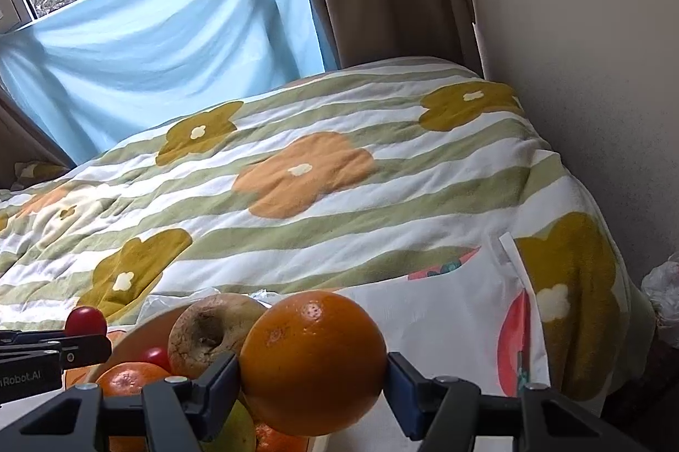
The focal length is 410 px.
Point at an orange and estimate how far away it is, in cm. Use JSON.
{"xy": [313, 356], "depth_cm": 11.9}
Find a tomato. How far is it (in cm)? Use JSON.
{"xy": [83, 320], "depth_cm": 21.8}
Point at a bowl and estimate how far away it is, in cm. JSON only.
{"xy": [151, 333], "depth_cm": 30.4}
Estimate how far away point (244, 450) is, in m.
0.17
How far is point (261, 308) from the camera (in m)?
0.25
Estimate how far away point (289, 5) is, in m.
1.26
